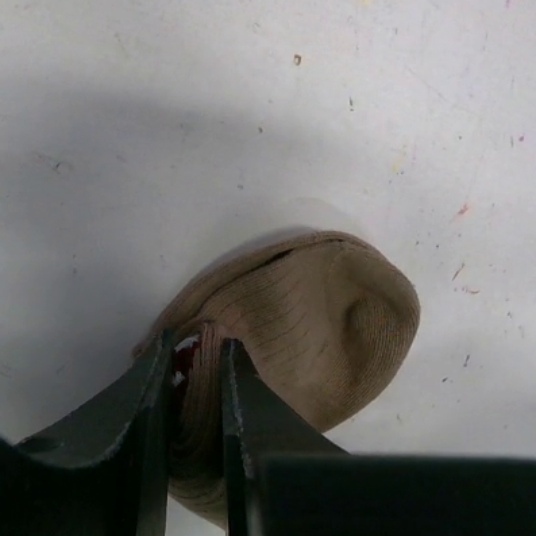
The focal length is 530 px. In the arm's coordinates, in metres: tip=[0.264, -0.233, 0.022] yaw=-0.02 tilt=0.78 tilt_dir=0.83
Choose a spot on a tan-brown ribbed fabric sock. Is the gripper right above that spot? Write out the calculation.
Tan-brown ribbed fabric sock: pixel (322, 312)
Going straight down, the gripper lands at: (201, 348)
Error right in the image ≈ 0.049 m
Error up in the image ≈ 0.000 m
Image right, in the arm's axes = (cos(yaw), sin(yaw)) = (cos(-0.02), sin(-0.02)) = (1.000, -0.020)
Image up, in the arm's axes = (-sin(yaw), cos(yaw)) = (0.020, 1.000)
Move = error right · image right + error up · image up = 0.049 · (1.000, -0.020) + 0.000 · (0.020, 1.000) = (0.049, -0.001) m
Target = tip + move = (0.264, -0.233) + (0.049, -0.001) = (0.313, -0.234) m
Distance to move = √(0.049² + (-0.001)²) = 0.049 m
Lined up (within 0.02 m)? 0.049 ≥ 0.02, so no
